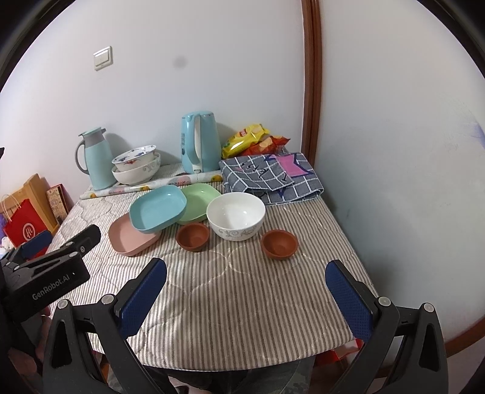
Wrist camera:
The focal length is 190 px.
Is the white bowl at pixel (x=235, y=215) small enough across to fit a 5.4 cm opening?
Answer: No.
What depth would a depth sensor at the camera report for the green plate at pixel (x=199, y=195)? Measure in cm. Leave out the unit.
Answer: 51.7
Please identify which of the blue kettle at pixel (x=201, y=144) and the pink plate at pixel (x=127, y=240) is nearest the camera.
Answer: pink plate
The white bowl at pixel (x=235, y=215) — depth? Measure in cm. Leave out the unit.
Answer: 42.7
